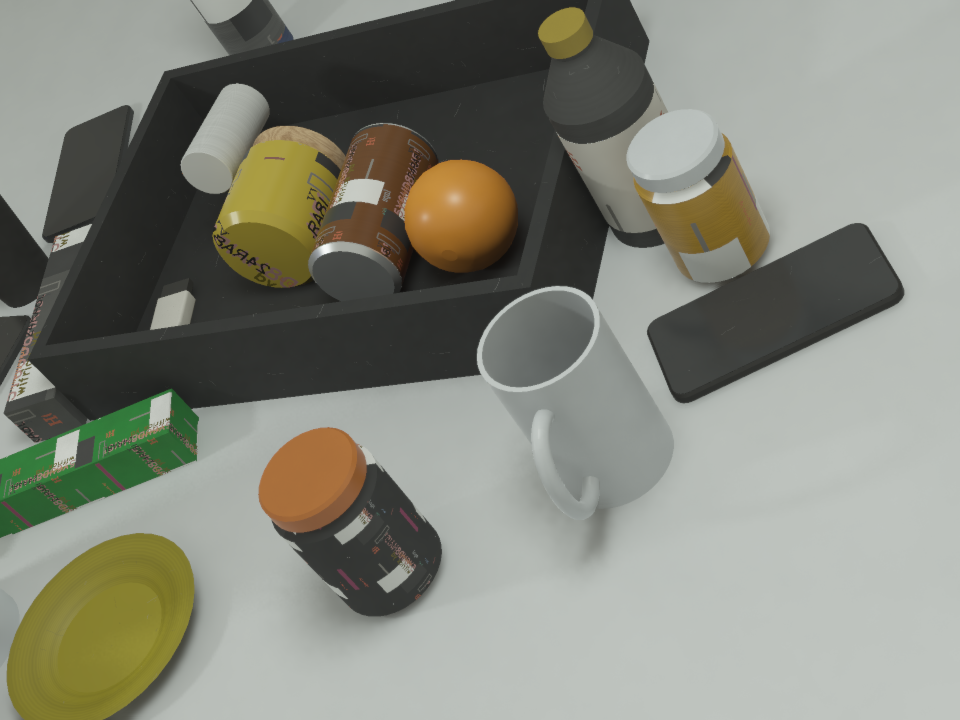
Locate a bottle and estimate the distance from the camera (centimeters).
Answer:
[601, 117], 94.9 centimeters

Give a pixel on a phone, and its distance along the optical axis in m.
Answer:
[86, 170], 1.393 m

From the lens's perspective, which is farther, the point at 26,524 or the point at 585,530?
the point at 26,524

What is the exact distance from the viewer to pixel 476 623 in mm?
900

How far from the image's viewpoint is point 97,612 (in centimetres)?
103.9

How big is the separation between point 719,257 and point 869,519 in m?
0.204

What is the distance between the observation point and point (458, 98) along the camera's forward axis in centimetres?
122.2

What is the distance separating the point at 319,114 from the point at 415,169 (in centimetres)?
20.3

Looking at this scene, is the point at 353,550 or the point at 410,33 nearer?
the point at 353,550

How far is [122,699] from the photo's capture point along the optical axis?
3.170 feet

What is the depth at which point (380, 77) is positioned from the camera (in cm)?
123.9

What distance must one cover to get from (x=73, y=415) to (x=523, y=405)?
453mm

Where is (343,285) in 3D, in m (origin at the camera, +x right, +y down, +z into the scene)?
(-0.094, -0.051, 1.093)

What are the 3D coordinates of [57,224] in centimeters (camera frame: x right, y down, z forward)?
(-36.2, -11.6, 135.7)

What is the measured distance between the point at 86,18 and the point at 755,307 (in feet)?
3.003

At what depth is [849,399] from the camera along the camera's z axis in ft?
2.896

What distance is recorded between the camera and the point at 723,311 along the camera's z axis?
0.954 metres

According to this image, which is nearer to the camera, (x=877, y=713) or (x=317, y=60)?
(x=877, y=713)

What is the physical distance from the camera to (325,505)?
85.8 centimetres
